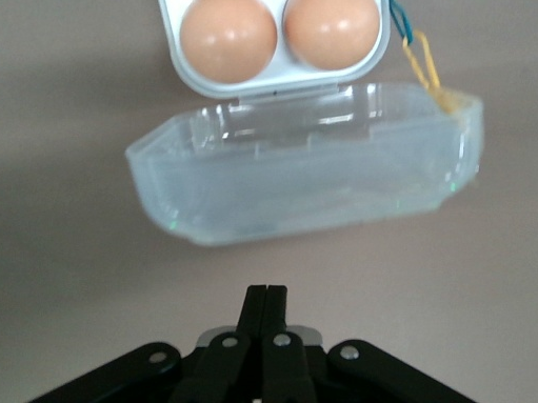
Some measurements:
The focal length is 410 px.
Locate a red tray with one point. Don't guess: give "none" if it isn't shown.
none

Where in the image can you see any tray? Don't guess: give "none" if it isn't shown.
<280, 87>

